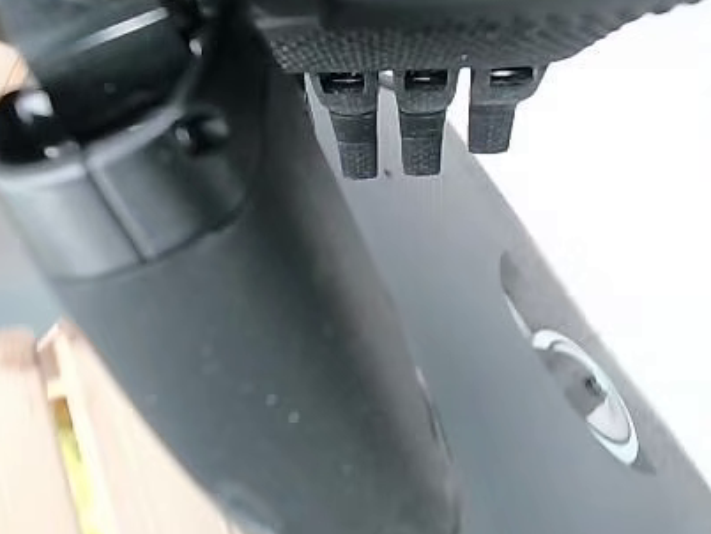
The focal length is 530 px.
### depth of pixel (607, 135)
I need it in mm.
563 millimeters

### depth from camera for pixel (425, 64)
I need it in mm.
84 millimeters

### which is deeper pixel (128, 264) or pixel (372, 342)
pixel (372, 342)

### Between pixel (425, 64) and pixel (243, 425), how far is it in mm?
61 millimeters

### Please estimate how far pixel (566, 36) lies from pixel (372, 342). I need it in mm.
52 millimeters

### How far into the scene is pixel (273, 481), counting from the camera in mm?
83 millimeters

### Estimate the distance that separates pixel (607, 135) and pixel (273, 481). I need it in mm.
582 millimeters

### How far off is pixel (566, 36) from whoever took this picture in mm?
69 millimeters

